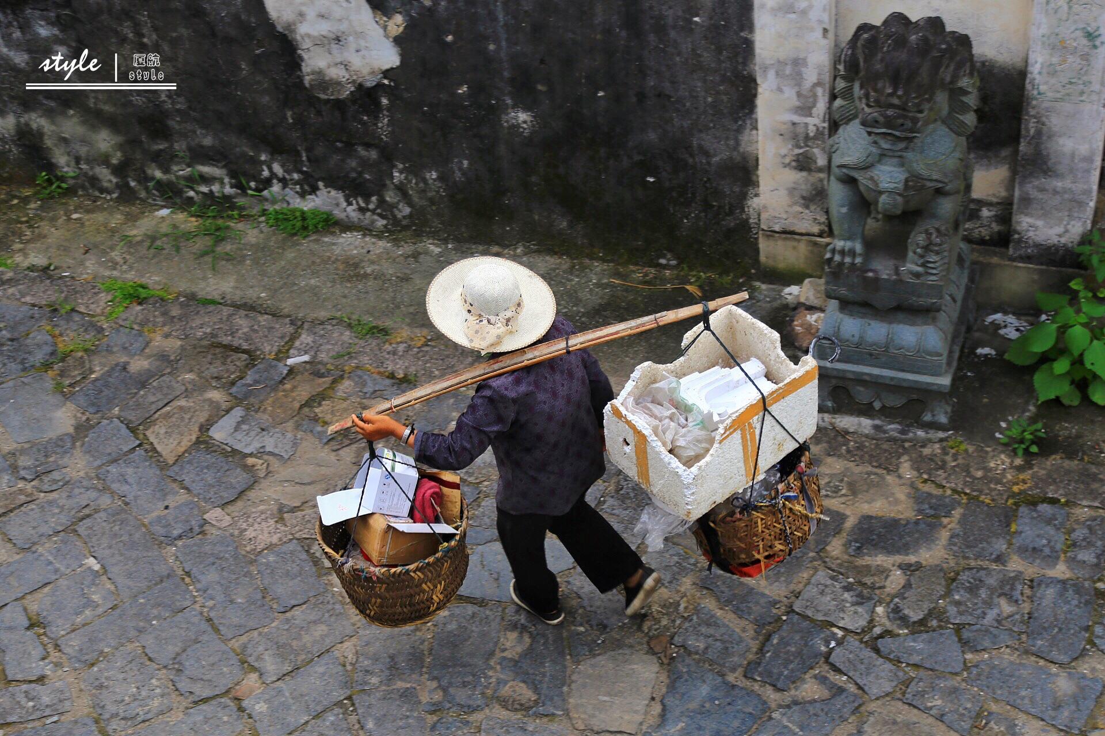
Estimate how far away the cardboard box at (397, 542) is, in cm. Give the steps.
Opposite edges: (345, 522), (436, 552)
Real span ≈ 33.7 cm
Span in the image = √((436 - 345)² + (552 - 522)²) = 96 px
Focal length ≈ 1120 px
Distance from the camera = focal length · real span / span in the image = 1120 · 33.7 / 96 = 393.2 cm
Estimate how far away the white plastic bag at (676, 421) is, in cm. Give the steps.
Opposite edges: (646, 388), (709, 451)
Real span ≈ 29.4 cm
Span in the image = √((709 - 646)² + (451 - 388)²) = 89 px
Distance from the camera = focal length · real span / span in the image = 1120 · 29.4 / 89 = 370.0 cm
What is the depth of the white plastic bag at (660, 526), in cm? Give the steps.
Opposite edges: (646, 505), (689, 527)
Real span ≈ 16.9 cm
Span in the image = √((689 - 646)² + (527 - 505)²) = 48 px
Distance from the camera = focal length · real span / span in the image = 1120 · 16.9 / 48 = 394.3 cm
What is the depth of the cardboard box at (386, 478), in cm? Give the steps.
Opposite edges: (395, 451), (378, 513)
Real span ≈ 22.5 cm
Span in the image = √((395 - 378)² + (513 - 451)²) = 64 px
Distance from the camera = focal length · real span / span in the image = 1120 · 22.5 / 64 = 393.8 cm
